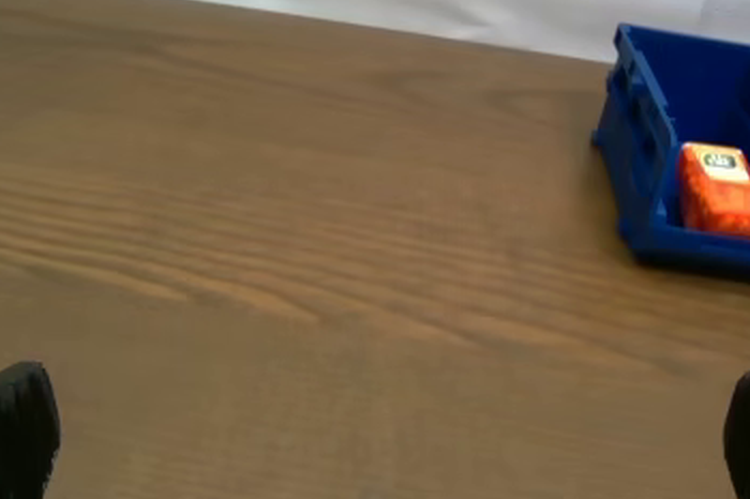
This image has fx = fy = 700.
Relative to my fingertips, how far to the side is the orange candy?
(A) 16.9 centimeters to the left (B) 16.9 centimeters to the right
Answer:
(B)
From the fingertips, how far forward (along the gripper axis) is the orange candy?
(A) 25.7 centimeters (B) 41.5 centimeters
Answer:
(A)
